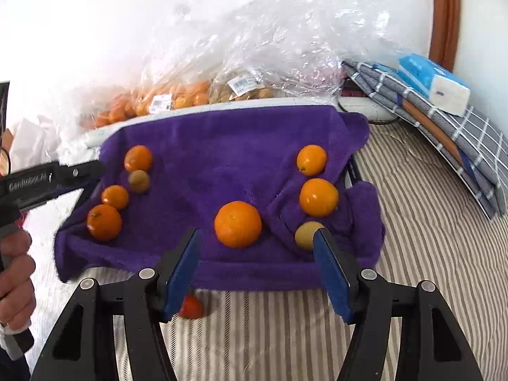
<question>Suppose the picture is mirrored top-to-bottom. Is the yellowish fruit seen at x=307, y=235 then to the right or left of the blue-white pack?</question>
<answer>left</answer>
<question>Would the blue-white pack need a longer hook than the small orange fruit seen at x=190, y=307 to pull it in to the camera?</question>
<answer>yes</answer>
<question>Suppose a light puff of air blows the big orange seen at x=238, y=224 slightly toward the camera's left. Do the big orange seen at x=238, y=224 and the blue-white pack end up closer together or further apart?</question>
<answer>further apart</answer>
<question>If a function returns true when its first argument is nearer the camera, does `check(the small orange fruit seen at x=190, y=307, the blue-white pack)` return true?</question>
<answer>yes</answer>
